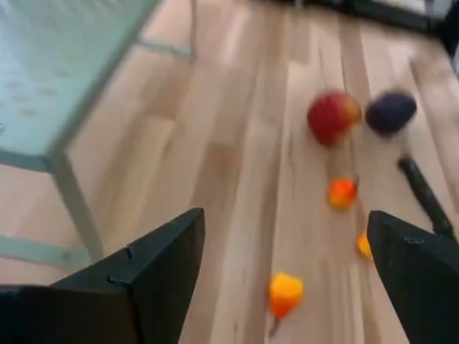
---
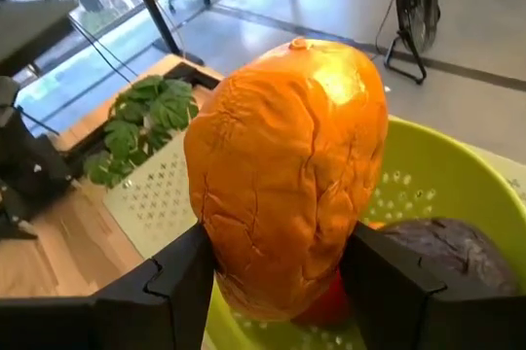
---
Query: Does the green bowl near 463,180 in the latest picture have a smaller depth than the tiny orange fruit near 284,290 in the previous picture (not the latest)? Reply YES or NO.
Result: YES.
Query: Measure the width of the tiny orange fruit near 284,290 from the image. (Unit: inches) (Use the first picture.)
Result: 1.1 inches.
